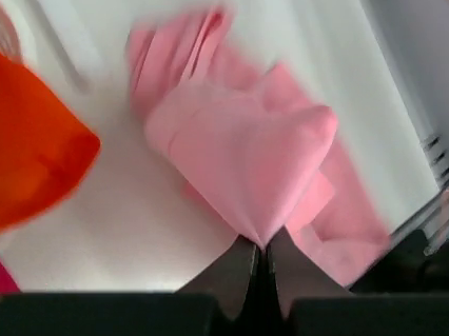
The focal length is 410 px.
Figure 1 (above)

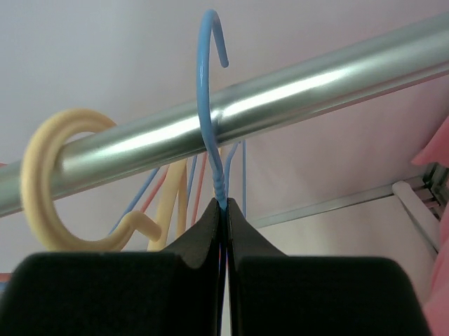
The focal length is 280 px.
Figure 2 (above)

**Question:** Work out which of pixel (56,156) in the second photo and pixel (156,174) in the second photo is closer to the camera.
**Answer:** pixel (56,156) in the second photo

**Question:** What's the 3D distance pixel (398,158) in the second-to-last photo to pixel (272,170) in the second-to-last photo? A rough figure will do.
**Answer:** around 56 cm

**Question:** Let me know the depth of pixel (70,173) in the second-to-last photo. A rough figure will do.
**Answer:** around 32 cm

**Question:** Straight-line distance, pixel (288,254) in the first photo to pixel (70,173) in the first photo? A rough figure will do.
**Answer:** around 25 cm

